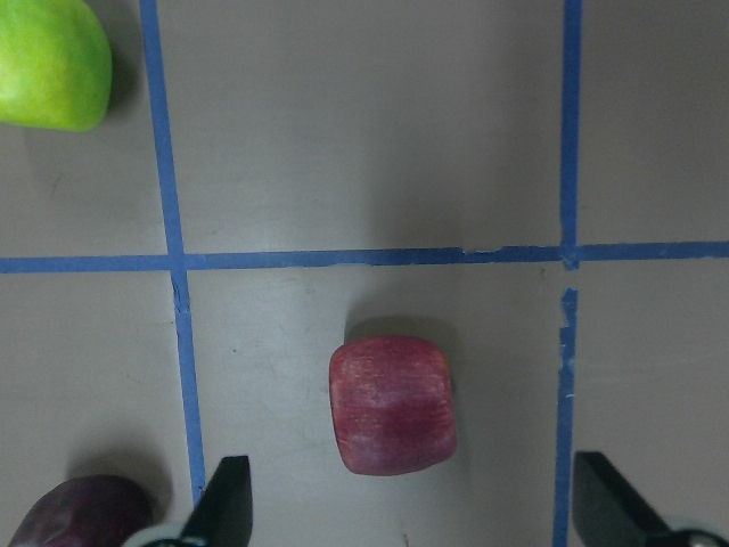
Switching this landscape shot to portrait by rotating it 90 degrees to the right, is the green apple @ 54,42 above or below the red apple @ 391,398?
above
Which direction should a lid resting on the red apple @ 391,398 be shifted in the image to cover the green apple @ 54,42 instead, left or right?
left
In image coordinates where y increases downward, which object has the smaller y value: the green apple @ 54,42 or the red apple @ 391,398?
the green apple
